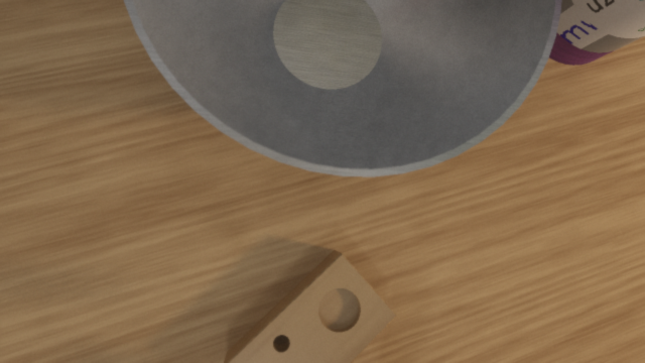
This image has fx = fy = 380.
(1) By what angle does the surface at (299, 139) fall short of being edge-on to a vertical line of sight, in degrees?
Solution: About 35°.
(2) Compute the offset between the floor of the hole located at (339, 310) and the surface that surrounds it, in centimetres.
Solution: About 0.4 centimeters.
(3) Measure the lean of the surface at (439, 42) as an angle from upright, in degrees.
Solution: About 41°.
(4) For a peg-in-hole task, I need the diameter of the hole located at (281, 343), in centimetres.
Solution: About 0.6 centimeters.
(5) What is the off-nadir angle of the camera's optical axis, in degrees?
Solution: About 10°.
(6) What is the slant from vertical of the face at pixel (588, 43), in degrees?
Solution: About 0°.
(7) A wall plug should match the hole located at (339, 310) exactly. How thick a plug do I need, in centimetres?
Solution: About 1.7 centimeters.
